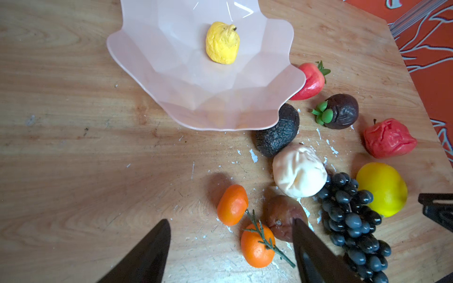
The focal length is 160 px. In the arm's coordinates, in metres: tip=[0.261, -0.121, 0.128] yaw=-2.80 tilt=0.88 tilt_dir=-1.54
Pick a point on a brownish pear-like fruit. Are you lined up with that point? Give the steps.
Brownish pear-like fruit: at (281, 215)
Spot straight below the gripper: (197, 213)
Gap right in the picture ≈ 0.093 m
Gap up in the picture ≈ -0.002 m
Picture right, in the arm's axes = (cos(yaw), sin(yaw)) = (cos(-2.80), sin(-2.80)) = (-0.942, -0.335)
Picture up, in the arm's axes = (-sin(yaw), cos(yaw)) = (0.335, -0.942)
Move = gap right · picture right + gap up · picture up = 0.093 · (-0.942, -0.335) + (-0.002) · (0.335, -0.942) = (-0.088, -0.029) m
Target = tip + move = (0.261, -0.121) + (-0.088, -0.029) = (0.173, -0.150) m
Length of the move = √((-0.088)² + (-0.029)²) = 0.093 m
Lined up (within 0.02 m)? 0.093 ≥ 0.02, so no
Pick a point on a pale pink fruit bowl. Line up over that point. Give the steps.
Pale pink fruit bowl: at (171, 73)
Spot straight below the gripper: (197, 213)
Gap right in the picture ≈ -0.049 m
Gap up in the picture ≈ 0.166 m
Picture right, in the arm's axes = (cos(yaw), sin(yaw)) = (cos(-2.80), sin(-2.80)) = (-0.942, -0.335)
Picture up, in the arm's axes = (-sin(yaw), cos(yaw)) = (0.335, -0.942)
Move = gap right · picture right + gap up · picture up = -0.049 · (-0.942, -0.335) + 0.166 · (0.335, -0.942) = (0.102, -0.140) m
Target = tip + move = (0.261, -0.121) + (0.102, -0.140) = (0.363, -0.261) m
Length of the move = √(0.102² + (-0.140)²) = 0.173 m
Already lined up (within 0.02 m)? 0.173 ≥ 0.02, so no
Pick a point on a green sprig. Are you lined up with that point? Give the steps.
Green sprig: at (267, 243)
Spot straight below the gripper: (197, 213)
Gap right in the picture ≈ 0.073 m
Gap up in the picture ≈ -0.028 m
Picture right, in the arm's axes = (cos(yaw), sin(yaw)) = (cos(-2.80), sin(-2.80)) = (-0.942, -0.335)
Picture up, in the arm's axes = (-sin(yaw), cos(yaw)) = (0.335, -0.942)
Move = gap right · picture right + gap up · picture up = 0.073 · (-0.942, -0.335) + (-0.028) · (0.335, -0.942) = (-0.078, 0.002) m
Target = tip + move = (0.261, -0.121) + (-0.078, 0.002) = (0.183, -0.119) m
Length of the move = √((-0.078)² + 0.002²) = 0.078 m
Lined up (within 0.02 m)? 0.078 ≥ 0.02, so no
